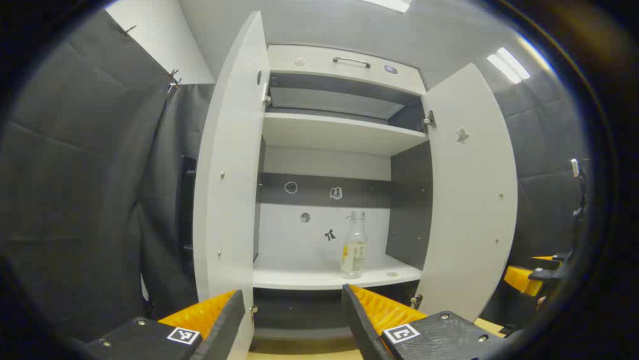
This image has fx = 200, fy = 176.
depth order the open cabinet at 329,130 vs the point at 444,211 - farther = open cabinet at 329,130
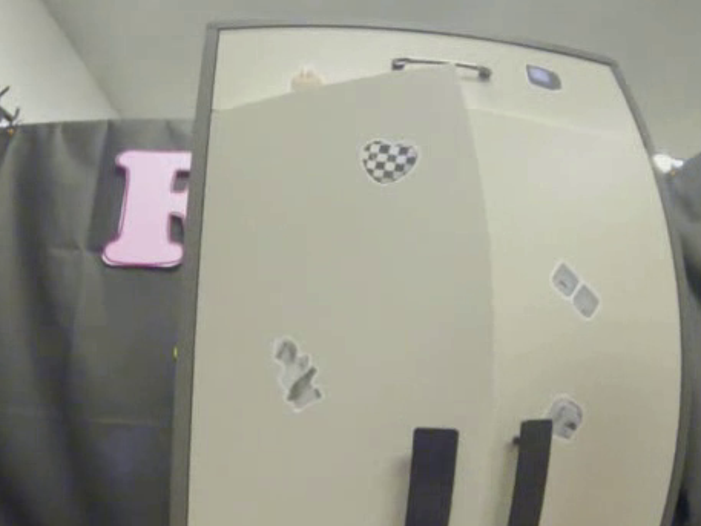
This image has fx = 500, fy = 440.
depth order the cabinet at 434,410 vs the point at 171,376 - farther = point at 171,376
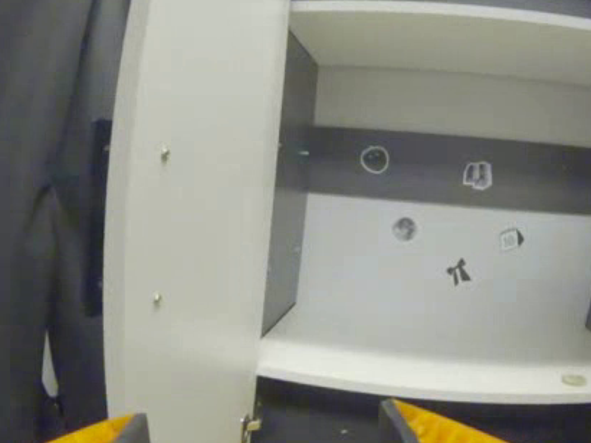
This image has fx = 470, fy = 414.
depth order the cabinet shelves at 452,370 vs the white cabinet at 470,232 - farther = white cabinet
